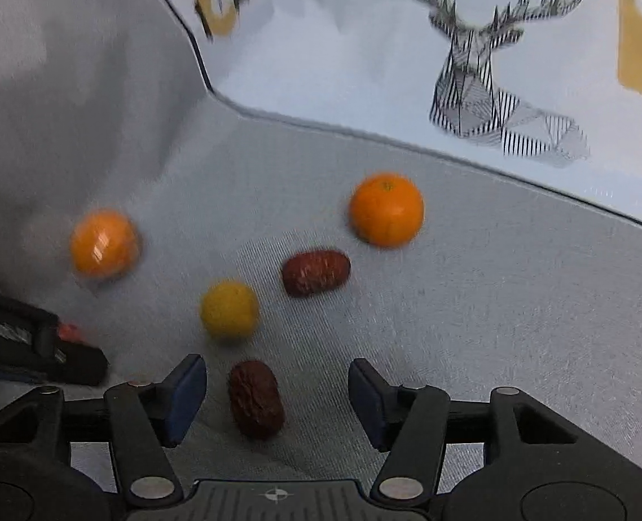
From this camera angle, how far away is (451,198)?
0.792ft

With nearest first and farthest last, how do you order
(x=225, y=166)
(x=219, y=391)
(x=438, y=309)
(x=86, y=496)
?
(x=86, y=496)
(x=219, y=391)
(x=438, y=309)
(x=225, y=166)

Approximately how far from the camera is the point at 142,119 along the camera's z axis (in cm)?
23.9

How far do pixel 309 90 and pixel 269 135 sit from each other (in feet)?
0.190

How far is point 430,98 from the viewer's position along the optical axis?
293mm

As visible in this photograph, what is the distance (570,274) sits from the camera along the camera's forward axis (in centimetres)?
20.4

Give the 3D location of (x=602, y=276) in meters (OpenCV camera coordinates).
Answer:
(0.161, 0.008, 0.202)

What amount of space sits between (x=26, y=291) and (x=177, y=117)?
0.149 m

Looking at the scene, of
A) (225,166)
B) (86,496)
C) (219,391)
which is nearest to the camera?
(86,496)

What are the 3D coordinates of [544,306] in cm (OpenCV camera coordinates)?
(11.5, 2.3, 19.4)

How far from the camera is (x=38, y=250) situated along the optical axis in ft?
0.648

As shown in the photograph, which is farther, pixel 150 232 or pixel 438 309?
pixel 150 232

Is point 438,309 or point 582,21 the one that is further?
point 582,21

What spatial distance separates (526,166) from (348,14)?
20.4 centimetres

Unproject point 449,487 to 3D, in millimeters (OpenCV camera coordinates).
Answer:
(50, 84, 137)

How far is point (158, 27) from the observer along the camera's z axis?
0.224 meters

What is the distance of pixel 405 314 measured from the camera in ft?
0.642

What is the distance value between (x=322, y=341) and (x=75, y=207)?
161mm

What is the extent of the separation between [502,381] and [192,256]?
0.557 ft

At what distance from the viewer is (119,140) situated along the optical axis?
0.754 ft

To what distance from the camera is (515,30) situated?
0.277 metres

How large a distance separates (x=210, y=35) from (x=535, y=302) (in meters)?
0.271

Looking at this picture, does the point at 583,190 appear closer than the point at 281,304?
No
